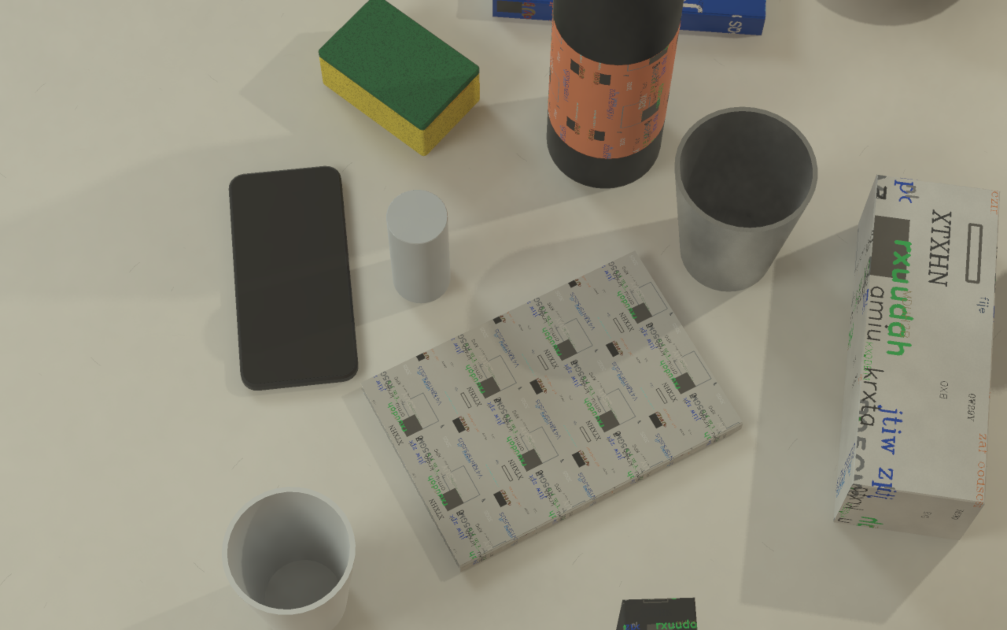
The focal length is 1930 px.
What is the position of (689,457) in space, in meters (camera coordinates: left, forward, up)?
(-0.114, 1.182, -0.087)

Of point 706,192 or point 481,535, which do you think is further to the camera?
point 706,192

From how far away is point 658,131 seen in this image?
4.027 feet

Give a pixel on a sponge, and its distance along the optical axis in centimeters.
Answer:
[400, 75], 124.8 centimeters

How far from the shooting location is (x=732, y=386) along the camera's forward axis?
120.2cm

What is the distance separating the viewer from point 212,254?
1239 mm

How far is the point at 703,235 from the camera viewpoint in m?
1.154

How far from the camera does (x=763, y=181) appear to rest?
47.68 inches

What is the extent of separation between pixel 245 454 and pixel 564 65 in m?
0.306

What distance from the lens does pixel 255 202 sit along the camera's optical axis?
124.5 cm

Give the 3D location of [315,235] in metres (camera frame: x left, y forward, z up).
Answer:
(0.120, 1.235, 0.051)

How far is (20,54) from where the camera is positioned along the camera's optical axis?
1.301m

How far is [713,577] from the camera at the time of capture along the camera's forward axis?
3.774ft

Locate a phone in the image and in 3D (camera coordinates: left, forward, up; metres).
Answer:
[292,279], at (0.134, 1.222, 0.023)

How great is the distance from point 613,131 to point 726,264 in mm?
108

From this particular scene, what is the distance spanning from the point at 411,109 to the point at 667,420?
0.259 meters

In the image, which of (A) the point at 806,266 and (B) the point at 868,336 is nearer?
(B) the point at 868,336

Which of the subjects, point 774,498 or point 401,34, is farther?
point 401,34

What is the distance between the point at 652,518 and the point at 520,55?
13.28 inches
